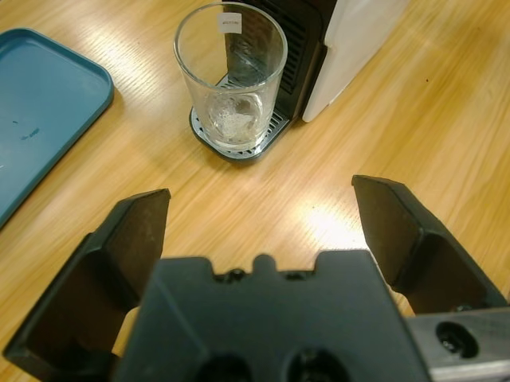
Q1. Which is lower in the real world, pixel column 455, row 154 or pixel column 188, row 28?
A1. pixel column 455, row 154

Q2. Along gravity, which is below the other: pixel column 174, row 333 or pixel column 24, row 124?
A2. pixel column 24, row 124

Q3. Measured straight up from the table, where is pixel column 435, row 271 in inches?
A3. approximately 6.1 in

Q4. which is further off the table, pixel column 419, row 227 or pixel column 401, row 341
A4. pixel column 401, row 341

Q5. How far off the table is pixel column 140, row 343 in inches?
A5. approximately 7.0 in

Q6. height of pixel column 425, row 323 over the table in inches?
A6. approximately 7.0 in

